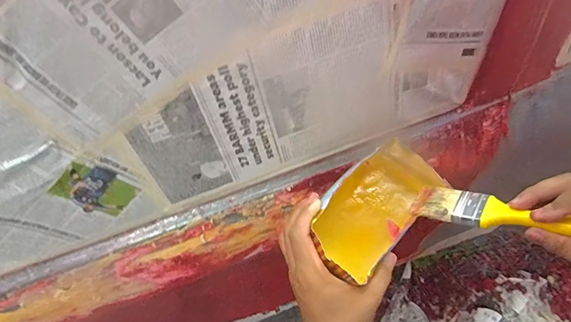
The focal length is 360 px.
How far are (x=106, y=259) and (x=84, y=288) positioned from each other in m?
0.073

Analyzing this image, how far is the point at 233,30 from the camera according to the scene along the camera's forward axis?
413 millimetres

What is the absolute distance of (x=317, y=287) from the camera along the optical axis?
0.351 meters

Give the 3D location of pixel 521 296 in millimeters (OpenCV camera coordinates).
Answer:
(942, 539, 1368)

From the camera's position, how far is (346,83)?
495mm

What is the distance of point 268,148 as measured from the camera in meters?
0.530

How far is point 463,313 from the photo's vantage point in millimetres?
1331

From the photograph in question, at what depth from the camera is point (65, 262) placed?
54.9 centimetres

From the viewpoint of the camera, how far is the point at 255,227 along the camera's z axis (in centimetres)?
59.6

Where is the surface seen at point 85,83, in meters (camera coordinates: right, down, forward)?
(-0.217, -0.083, 0.404)

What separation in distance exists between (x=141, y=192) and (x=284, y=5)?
314mm

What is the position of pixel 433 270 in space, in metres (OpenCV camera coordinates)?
(0.611, 0.450, 1.433)

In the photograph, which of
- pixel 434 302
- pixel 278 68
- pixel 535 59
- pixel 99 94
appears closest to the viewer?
pixel 99 94

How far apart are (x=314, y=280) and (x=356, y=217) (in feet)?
0.385

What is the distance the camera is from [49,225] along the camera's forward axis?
1.654ft

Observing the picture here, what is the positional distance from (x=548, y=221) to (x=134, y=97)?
44.8 centimetres

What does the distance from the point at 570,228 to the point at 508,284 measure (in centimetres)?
132.7

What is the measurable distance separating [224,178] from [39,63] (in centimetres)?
25.7

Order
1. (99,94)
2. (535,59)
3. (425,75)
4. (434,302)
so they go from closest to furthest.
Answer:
(99,94)
(425,75)
(535,59)
(434,302)

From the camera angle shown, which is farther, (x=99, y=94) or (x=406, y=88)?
(x=406, y=88)

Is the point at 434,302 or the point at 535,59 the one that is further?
the point at 434,302

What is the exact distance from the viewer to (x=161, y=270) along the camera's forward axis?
1.979 ft
